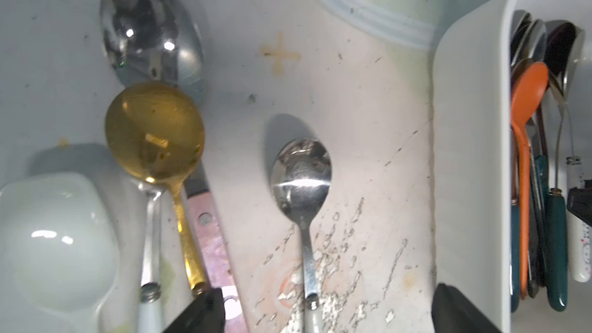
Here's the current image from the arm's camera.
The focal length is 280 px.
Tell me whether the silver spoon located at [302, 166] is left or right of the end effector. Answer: Left.
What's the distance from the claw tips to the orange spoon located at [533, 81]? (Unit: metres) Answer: It measures 0.197 metres.
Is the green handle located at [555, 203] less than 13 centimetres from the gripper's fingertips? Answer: no
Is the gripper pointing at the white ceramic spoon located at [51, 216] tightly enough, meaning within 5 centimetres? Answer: no
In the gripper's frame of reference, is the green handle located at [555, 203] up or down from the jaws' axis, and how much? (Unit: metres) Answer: The up/down offset of the green handle located at [555, 203] from the tool axis, in the tool frame, is 0.062 metres down.
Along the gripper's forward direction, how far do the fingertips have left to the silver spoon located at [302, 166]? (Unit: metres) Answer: The silver spoon located at [302, 166] is 0.064 metres ahead.
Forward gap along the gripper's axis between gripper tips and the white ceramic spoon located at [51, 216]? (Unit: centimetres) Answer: The white ceramic spoon located at [51, 216]: 2.9 centimetres.
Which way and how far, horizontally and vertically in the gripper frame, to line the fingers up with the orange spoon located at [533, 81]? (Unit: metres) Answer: To line the gripper up with the orange spoon located at [533, 81] in its own frame, it should move 0.145 metres right and 0.027 metres up.
